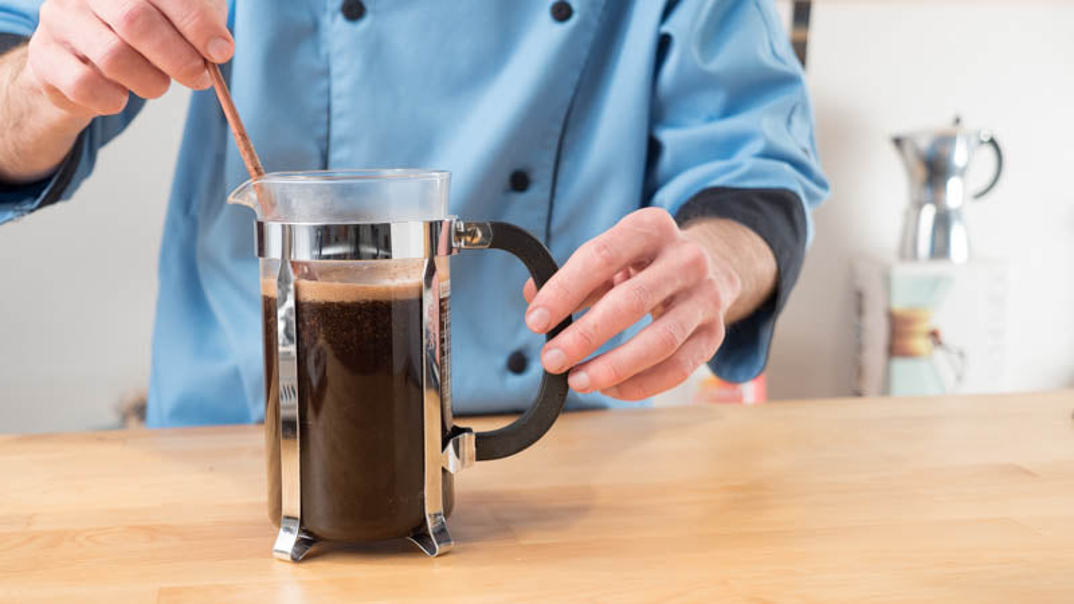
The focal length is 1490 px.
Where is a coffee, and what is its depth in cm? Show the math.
Location: (353, 408)
Edges: (345, 285), (364, 540)
Size in pixels = sqrt((364 - 345)^2 + (540 - 285)^2) = 256 px
Real size: about 12.0 cm
Distance from the camera = focal length * real size / size in pixels = 1490 * 12.0 / 256 = 69.8 cm
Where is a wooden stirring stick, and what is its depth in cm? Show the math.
Location: (239, 134)
Edges: (208, 61), (270, 211)
Size in pixels = sqrt((270 - 208)^2 + (211 - 61)^2) = 162 px
Real size: about 7.8 cm
Distance from the camera = focal length * real size / size in pixels = 1490 * 7.8 / 162 = 71.7 cm
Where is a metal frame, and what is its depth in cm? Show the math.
Location: (431, 356)
Edges: (372, 224), (410, 538)
Size in pixels = sqrt((410 - 372)^2 + (538 - 224)^2) = 316 px
Real size: about 15.0 cm
Distance from the camera = focal length * real size / size in pixels = 1490 * 15.0 / 316 = 70.7 cm
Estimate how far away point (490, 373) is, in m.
1.064
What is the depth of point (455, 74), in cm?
105.4
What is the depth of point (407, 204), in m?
0.699
